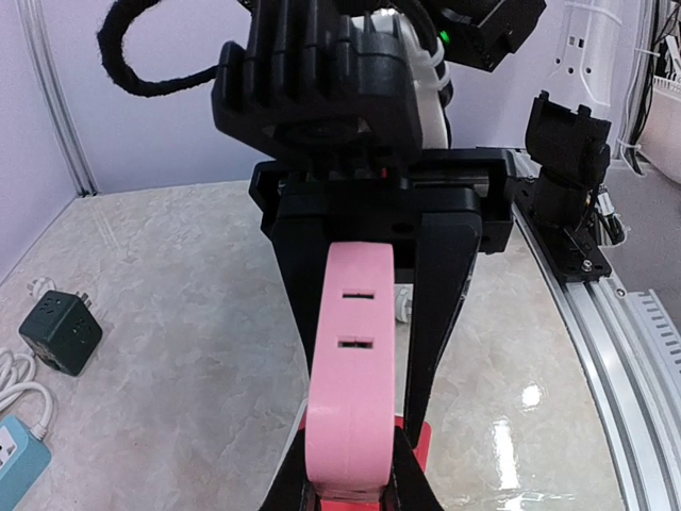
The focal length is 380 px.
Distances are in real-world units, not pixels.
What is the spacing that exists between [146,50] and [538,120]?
56.6 cm

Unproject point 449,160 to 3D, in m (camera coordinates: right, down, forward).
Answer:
(0.037, -0.033, 0.124)

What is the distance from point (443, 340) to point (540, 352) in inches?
8.55

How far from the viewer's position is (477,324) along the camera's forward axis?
1.006 ft

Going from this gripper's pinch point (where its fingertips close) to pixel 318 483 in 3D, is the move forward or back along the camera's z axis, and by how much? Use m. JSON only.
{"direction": "back", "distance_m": 0.029}

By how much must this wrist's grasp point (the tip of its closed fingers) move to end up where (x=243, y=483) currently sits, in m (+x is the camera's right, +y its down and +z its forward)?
(-0.067, 0.101, 0.120)

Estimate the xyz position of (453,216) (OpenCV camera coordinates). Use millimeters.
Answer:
(35, -12, 114)

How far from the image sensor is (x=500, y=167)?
0.399ft

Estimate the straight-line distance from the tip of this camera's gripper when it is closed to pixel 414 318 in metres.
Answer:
0.043

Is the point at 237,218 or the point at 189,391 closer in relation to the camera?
the point at 189,391

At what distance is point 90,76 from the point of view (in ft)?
1.647

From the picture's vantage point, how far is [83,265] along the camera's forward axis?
0.412 m

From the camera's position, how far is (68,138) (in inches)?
21.87

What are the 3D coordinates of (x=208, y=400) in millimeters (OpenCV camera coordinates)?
(-104, 112, 265)

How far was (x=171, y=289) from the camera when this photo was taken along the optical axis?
0.366 m

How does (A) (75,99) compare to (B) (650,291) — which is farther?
(A) (75,99)

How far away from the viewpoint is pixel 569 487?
0.186 meters

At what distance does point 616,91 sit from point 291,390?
66.5cm

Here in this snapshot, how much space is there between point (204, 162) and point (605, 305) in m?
0.621

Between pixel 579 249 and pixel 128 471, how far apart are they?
457 mm

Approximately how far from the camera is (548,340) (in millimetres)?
284

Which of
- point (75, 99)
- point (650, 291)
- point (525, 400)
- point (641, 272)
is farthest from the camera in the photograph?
point (75, 99)

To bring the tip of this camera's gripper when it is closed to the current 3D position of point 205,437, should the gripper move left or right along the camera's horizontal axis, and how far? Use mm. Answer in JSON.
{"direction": "left", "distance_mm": 100}

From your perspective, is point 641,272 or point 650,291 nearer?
point 650,291

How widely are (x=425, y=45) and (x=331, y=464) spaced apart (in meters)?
0.094

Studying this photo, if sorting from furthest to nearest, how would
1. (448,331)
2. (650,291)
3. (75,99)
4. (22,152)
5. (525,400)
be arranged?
(75,99)
(22,152)
(650,291)
(525,400)
(448,331)

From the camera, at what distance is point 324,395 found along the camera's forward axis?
0.067 meters
